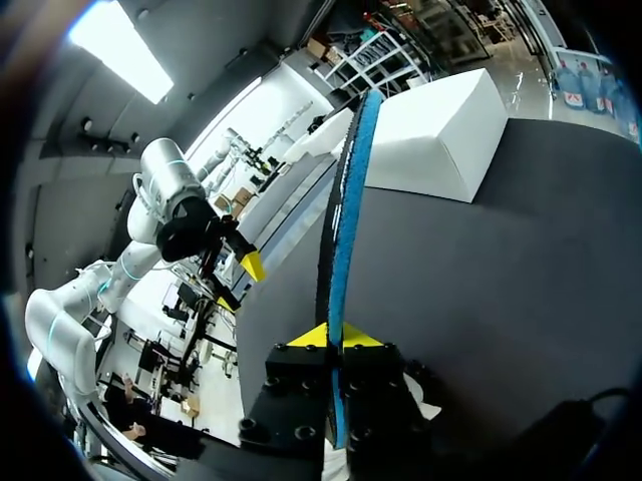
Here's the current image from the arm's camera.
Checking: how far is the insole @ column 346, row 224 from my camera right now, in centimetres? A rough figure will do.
8

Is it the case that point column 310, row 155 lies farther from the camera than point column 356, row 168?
Yep.

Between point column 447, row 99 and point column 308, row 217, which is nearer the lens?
point column 447, row 99

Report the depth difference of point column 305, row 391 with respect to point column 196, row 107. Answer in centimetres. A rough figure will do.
-286

